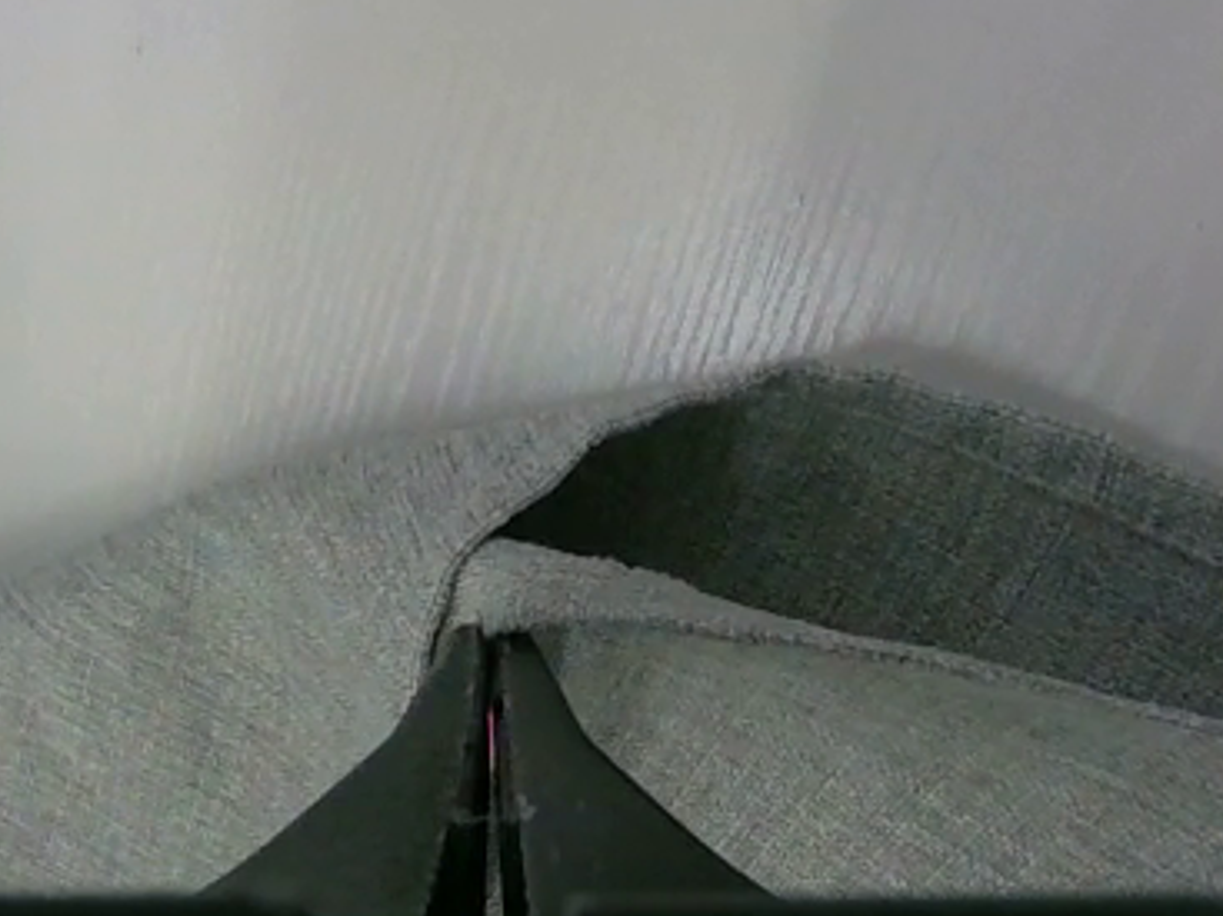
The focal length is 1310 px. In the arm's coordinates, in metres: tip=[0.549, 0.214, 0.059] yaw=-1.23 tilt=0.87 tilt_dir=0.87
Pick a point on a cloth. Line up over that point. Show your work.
Cloth: at (664, 744)
Spot straight below the gripper: (608, 589)
Gap right in the picture ≈ 0.007 m
Gap up in the picture ≈ -0.022 m
Picture right, in the arm's axes = (cos(yaw), sin(yaw)) = (cos(-1.23), sin(-1.23)) = (0.334, -0.942)
Picture up, in the arm's axes = (-sin(yaw), cos(yaw)) = (0.942, 0.334)
Move = gap right · picture right + gap up · picture up = 0.007 · (0.334, -0.942) + (-0.022) · (0.942, 0.334) = (-0.018, -0.014) m
Goal = tip + move = (0.549, 0.214) + (-0.018, -0.014) = (0.531, 0.200) m
Distance to move = √((-0.018)² + (-0.014)²) = 0.023 m
Lined up already (within 0.02 m)? 0.023 ≥ 0.02, so no
